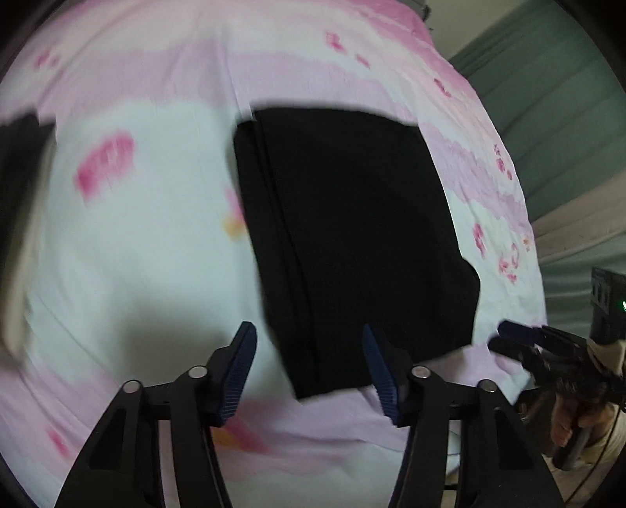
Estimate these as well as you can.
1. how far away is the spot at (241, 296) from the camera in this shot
Approximately 7.1 in.
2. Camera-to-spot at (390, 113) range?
About 11.6 in from the camera.
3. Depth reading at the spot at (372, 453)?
Its depth is about 7.3 in.
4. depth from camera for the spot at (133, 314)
It's 5.5 in away.
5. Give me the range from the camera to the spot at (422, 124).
13.6 in.
